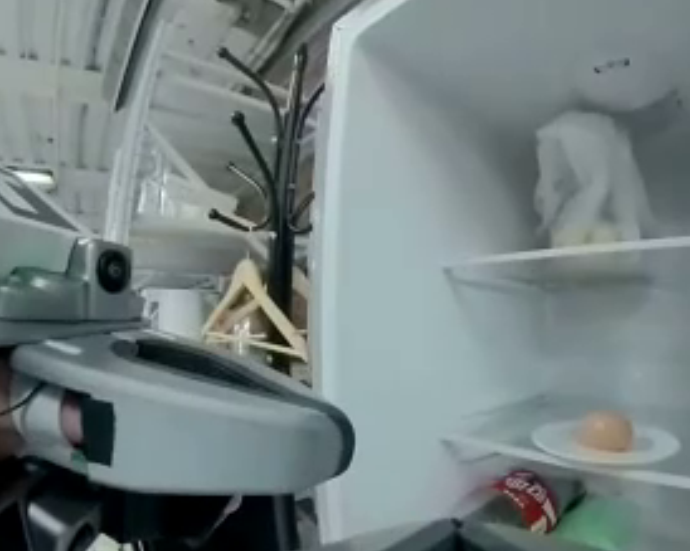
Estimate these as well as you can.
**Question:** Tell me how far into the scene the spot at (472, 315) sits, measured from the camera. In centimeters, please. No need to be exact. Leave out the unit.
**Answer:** 46

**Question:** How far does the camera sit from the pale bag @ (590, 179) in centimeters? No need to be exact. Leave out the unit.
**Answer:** 38

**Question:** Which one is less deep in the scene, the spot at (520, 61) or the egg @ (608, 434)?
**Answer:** egg @ (608, 434)

